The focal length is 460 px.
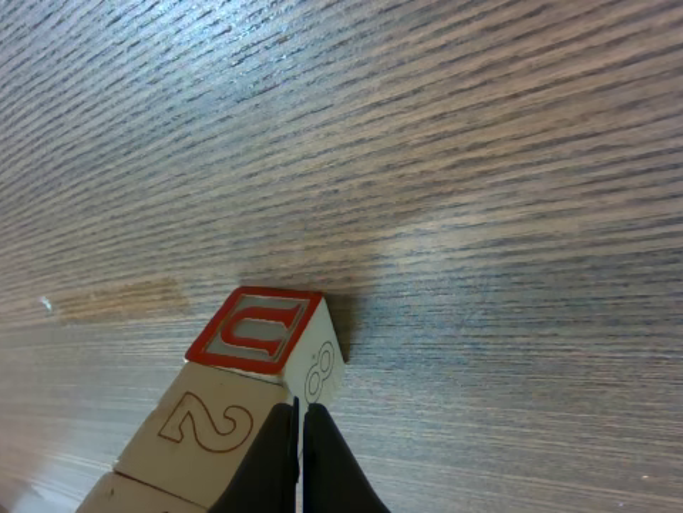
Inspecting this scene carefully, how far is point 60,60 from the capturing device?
0.354 feet

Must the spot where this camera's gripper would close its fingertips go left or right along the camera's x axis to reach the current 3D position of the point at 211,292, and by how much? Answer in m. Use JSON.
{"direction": "left", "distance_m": 0.033}

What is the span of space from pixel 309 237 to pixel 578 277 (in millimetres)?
60

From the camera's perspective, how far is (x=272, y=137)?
102mm

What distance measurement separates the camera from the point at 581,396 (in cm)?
12.0

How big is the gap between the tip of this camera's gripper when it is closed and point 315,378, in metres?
0.029

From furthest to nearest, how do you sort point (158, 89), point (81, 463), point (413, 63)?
point (81, 463) > point (158, 89) > point (413, 63)

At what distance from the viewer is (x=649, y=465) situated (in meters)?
0.127

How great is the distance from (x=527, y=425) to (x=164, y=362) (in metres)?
0.136

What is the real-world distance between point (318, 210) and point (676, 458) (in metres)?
0.108

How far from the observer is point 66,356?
0.723 feet

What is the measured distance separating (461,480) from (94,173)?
156 millimetres

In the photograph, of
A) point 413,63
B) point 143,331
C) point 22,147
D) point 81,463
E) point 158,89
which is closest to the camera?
point 413,63

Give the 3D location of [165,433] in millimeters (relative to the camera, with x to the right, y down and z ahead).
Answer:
(-39, 39, 99)

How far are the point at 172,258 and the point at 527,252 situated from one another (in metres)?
0.101

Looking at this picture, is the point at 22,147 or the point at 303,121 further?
the point at 22,147

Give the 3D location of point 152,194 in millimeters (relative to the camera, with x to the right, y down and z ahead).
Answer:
(-54, -18, 127)

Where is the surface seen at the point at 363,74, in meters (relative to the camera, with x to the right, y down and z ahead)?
(0.004, -0.034, 0.087)

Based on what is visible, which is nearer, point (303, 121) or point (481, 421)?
point (303, 121)

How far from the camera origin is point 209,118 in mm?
104

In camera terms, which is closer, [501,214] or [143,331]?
[501,214]

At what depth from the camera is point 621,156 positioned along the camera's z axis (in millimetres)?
82

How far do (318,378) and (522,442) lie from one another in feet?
0.211

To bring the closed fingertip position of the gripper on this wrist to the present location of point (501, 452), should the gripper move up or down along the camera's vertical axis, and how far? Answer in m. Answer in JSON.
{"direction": "down", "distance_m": 0.025}

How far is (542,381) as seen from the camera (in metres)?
0.121

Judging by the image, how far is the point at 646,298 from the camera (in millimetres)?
97

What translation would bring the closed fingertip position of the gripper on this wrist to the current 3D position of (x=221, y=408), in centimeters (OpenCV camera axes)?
(-1.9, 0.0, 0.8)
